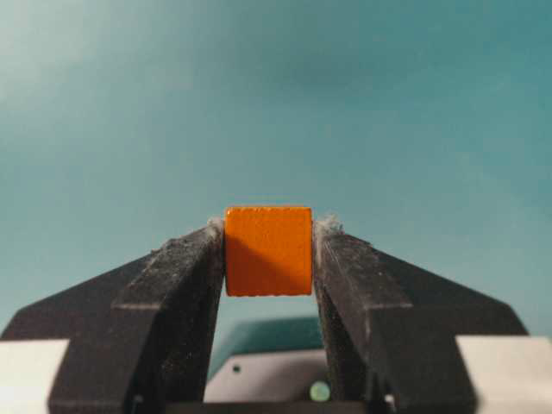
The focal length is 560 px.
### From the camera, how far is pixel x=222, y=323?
0.322 metres

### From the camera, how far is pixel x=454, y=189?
0.309 metres

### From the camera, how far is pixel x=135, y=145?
0.324 metres

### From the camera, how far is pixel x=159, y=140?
0.323 metres

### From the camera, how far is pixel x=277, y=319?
0.319 metres

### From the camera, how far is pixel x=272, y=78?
0.318 metres

